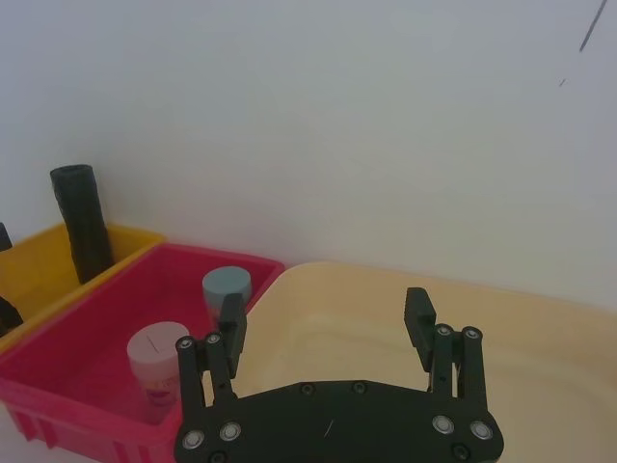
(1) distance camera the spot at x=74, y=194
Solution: Somewhere near 45.9 cm.
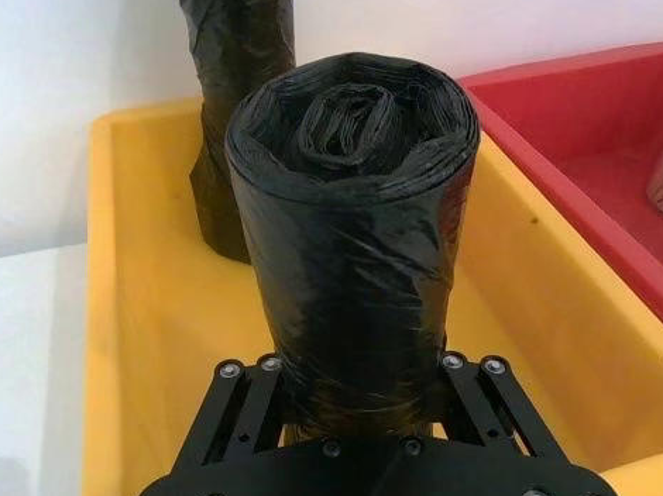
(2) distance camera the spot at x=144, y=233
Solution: Somewhere near 29.9 cm.
